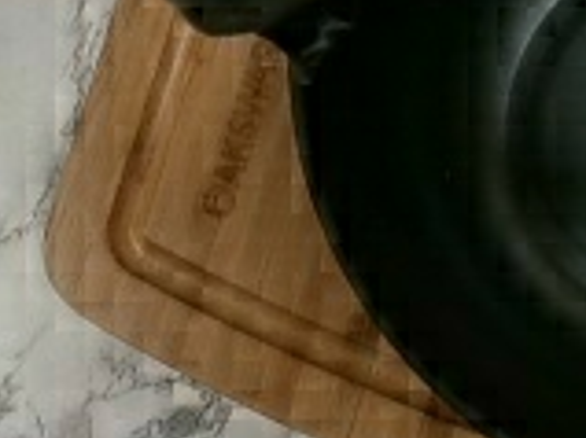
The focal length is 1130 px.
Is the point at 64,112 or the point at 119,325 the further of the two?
the point at 64,112

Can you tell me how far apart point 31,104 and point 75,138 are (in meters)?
0.031

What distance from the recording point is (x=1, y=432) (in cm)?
29.2

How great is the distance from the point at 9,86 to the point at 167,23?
0.054 metres

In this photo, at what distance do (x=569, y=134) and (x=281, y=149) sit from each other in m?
0.066

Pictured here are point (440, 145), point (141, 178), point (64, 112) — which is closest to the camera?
point (440, 145)

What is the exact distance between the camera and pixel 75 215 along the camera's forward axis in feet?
0.909

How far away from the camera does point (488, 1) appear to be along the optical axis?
0.852 ft

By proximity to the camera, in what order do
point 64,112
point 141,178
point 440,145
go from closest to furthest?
point 440,145 → point 141,178 → point 64,112

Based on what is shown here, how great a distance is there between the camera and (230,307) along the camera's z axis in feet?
0.877

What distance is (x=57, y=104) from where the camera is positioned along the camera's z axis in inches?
11.94

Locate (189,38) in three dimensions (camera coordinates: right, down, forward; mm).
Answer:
(-25, -44, 279)

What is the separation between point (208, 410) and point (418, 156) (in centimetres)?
8.6

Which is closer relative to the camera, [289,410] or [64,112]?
[289,410]

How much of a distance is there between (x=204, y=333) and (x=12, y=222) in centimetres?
6.8

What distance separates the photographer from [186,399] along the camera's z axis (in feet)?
0.933

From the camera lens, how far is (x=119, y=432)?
28.6cm

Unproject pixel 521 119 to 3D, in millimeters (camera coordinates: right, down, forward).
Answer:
(52, -23, 261)

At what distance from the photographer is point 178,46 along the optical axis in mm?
279

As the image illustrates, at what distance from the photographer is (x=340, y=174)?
213mm

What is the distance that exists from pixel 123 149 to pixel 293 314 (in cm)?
5.9

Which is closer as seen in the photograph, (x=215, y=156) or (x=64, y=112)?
(x=215, y=156)

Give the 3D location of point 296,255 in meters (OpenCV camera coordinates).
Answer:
(0.001, 0.009, 0.267)
